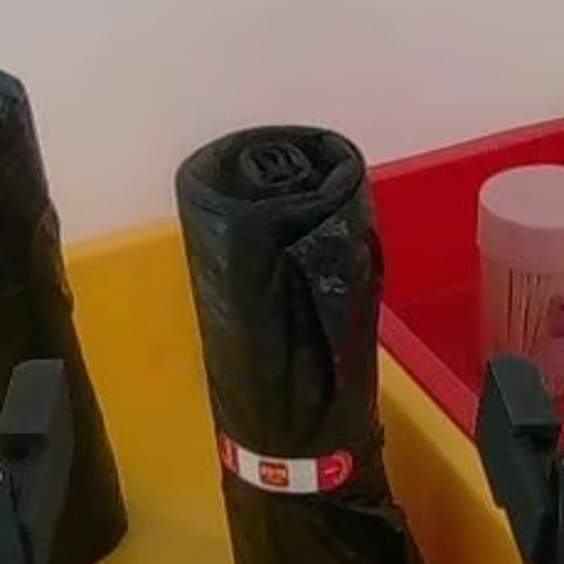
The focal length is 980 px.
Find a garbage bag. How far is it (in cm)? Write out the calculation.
Location: (289, 350)
Edge pixels: (209, 378), (377, 352)
Apparent size = sqrt((377 - 209)**2 + (378 - 352)**2) = 170 px
True size ~ 4.0 cm
Depth = focal length * true size / apparent size = 980 * 4.0 / 170 = 23.1 cm
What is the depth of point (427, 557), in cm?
28.9
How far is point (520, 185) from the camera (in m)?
0.370
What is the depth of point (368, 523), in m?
0.246
